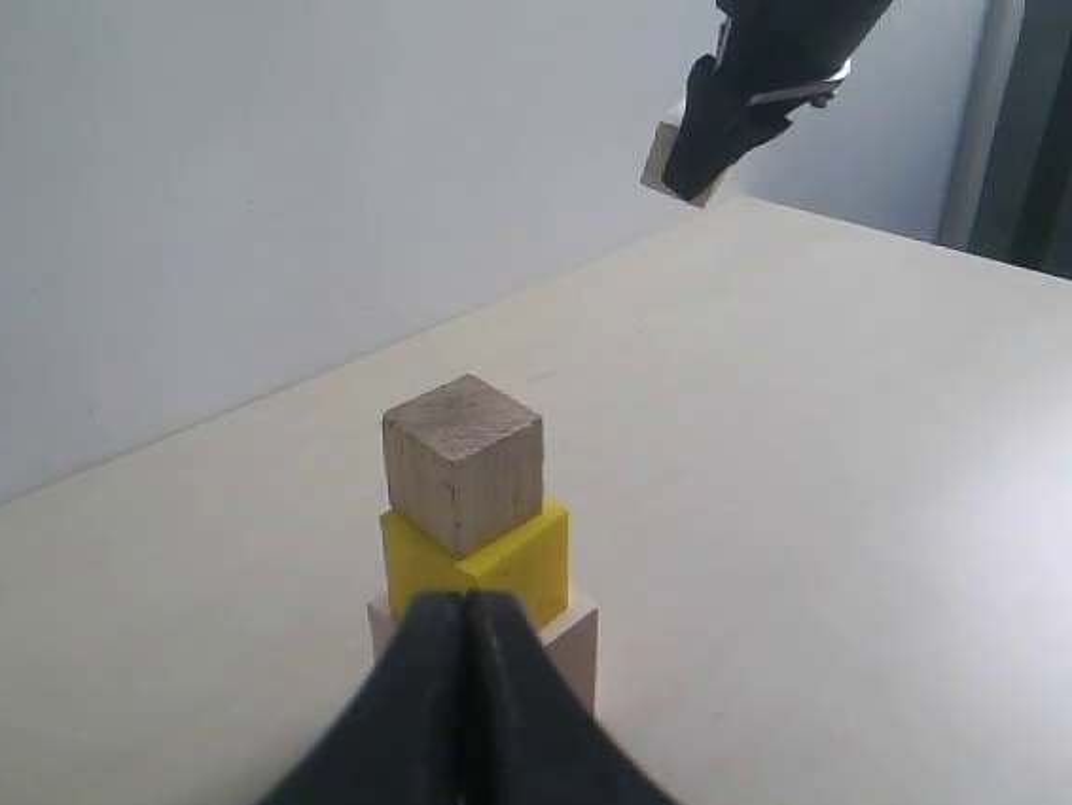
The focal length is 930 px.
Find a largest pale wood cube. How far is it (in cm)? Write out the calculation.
Location: (463, 444)
Opposite edges: (433, 391), (501, 535)
Apparent size = sqrt((501 - 433)**2 + (535 - 391)**2) = 159 px
Actual size ~ 6.7 cm
Distance from the camera = focal length * actual size / apparent size = 930 * 6.7 / 159 = 39.2 cm
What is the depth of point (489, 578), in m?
0.382
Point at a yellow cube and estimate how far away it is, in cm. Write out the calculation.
Location: (523, 563)
Opposite edges: (387, 575), (566, 562)
Apparent size = sqrt((566 - 387)**2 + (575 - 562)**2) = 179 px
Actual size ~ 8.2 cm
Distance from the camera = focal length * actual size / apparent size = 930 * 8.2 / 179 = 42.6 cm
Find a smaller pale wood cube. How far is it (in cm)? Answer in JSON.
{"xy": [572, 635], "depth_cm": 43.7}
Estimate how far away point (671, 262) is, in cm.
97.3
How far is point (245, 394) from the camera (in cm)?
77.3
